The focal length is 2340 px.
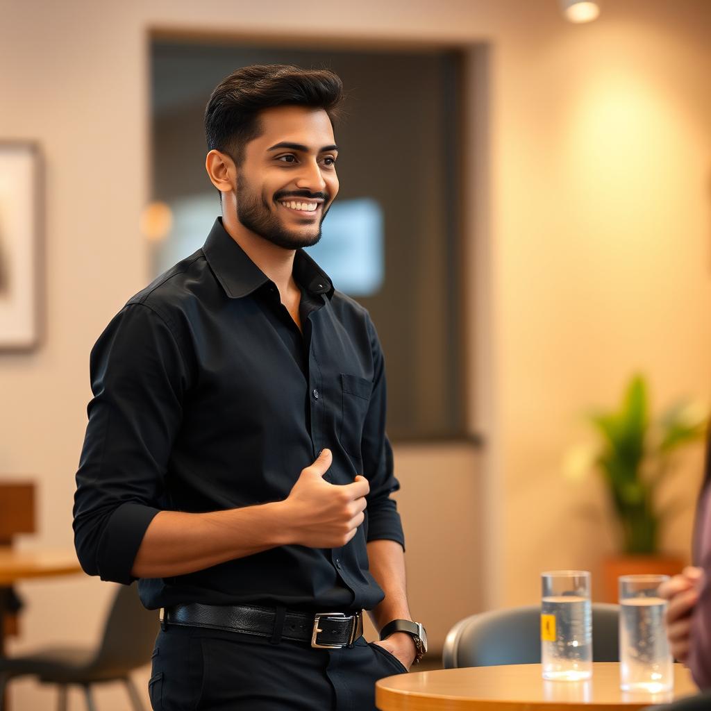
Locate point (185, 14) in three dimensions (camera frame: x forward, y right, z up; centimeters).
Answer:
(1011, -74, 147)

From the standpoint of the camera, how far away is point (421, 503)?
11.0 m

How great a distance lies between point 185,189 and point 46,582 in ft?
6.67

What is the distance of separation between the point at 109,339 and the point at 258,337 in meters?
0.30

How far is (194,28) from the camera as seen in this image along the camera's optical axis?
10.2m

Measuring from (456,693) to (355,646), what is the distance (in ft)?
1.39

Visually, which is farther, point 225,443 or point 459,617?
point 459,617

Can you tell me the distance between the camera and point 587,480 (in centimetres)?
1095

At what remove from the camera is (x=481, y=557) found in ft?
36.7

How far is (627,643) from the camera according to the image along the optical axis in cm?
333

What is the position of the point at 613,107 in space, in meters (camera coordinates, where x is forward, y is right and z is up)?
(11.07, 1.22, 1.17)

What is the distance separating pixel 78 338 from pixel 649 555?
2.74m

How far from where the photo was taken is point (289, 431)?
3.66m

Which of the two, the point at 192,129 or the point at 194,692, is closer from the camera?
the point at 194,692

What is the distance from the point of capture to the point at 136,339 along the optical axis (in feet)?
11.5

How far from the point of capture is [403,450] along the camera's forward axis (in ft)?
36.3

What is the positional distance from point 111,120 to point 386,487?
226 inches

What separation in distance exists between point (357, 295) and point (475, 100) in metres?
1.08

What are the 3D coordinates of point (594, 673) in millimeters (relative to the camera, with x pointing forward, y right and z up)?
(3691, 377, -501)

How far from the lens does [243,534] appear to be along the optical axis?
337cm
